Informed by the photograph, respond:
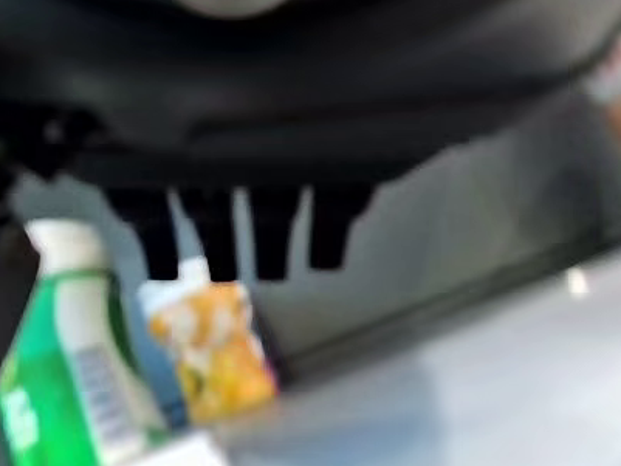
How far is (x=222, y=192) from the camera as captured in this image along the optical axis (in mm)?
94

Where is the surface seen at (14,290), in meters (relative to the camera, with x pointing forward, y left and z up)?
(0.065, 0.044, -0.008)

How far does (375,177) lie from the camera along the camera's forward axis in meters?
0.078

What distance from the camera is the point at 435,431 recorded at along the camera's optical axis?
0.092 m

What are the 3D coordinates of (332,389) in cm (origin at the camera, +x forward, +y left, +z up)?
(9.7, -0.4, -3.3)

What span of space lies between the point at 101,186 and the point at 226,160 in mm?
20

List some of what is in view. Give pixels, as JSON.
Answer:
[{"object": "canister", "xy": [68, 378]}]

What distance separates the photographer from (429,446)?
91mm

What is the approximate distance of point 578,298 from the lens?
4.00 inches

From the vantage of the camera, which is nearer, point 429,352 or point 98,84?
point 98,84

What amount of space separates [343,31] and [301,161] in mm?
19

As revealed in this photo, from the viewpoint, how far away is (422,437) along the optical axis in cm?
9.1

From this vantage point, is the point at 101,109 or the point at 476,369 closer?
the point at 101,109

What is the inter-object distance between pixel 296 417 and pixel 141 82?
70 mm

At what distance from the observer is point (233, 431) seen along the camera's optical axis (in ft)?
0.291

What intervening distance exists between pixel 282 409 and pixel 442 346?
0.036 m

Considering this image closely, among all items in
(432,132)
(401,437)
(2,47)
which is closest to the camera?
(2,47)

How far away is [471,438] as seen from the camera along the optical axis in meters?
0.092
